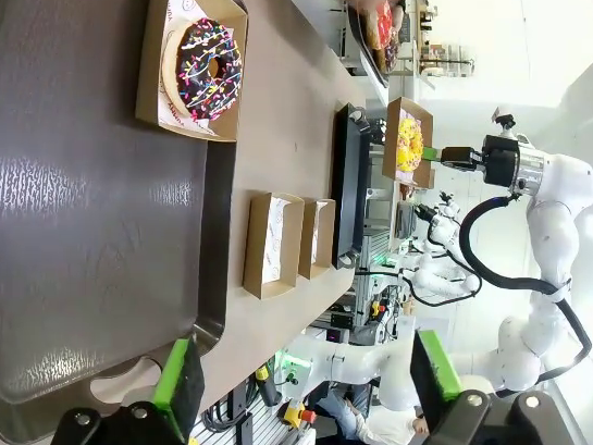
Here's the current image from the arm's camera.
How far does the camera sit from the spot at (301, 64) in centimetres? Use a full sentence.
The spot at (301, 64) has a depth from the camera of 64.2 centimetres.

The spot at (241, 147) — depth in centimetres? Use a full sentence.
The spot at (241, 147) sits 48.2 centimetres from the camera.

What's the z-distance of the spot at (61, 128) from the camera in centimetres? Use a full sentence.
From the viewpoint of this photo, the spot at (61, 128) is 23.4 centimetres away.

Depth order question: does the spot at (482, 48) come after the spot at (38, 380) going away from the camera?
yep

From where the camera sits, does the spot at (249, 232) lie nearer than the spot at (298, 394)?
yep

